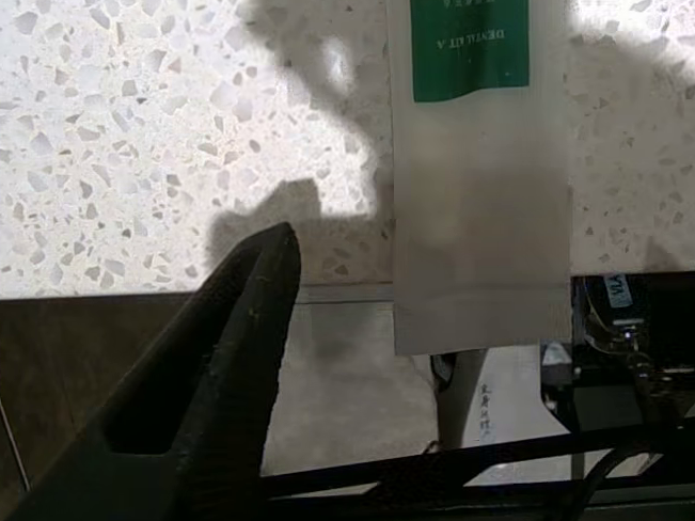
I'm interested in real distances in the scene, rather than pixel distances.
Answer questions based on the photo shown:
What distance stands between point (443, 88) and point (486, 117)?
0.036ft

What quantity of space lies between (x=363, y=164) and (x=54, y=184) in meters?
0.070

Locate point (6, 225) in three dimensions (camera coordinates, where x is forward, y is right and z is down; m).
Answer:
(0.173, -0.077, -0.008)

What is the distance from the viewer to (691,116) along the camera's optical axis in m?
0.142

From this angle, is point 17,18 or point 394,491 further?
point 394,491

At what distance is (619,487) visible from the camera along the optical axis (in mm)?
205

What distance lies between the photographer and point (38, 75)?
159mm

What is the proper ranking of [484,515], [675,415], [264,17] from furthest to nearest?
[675,415], [484,515], [264,17]

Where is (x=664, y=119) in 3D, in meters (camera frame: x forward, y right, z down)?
(0.143, 0.068, -0.031)

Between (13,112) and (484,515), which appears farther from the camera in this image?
(484,515)

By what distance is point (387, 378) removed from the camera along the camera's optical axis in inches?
44.69

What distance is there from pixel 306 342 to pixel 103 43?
0.992 metres

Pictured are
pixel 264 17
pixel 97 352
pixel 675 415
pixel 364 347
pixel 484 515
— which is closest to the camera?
pixel 264 17

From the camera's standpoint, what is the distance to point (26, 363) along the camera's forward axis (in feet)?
2.099

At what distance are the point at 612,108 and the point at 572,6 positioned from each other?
0.074 feet

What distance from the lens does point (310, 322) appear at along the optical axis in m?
1.115

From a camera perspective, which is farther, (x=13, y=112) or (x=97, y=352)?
(x=97, y=352)

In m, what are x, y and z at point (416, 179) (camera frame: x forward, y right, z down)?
(0.156, 0.016, -0.018)

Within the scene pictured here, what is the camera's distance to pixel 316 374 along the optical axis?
3.781 ft

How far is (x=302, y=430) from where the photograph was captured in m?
1.198

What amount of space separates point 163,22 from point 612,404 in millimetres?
197

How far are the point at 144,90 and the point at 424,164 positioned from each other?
0.202 feet

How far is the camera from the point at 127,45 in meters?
0.154
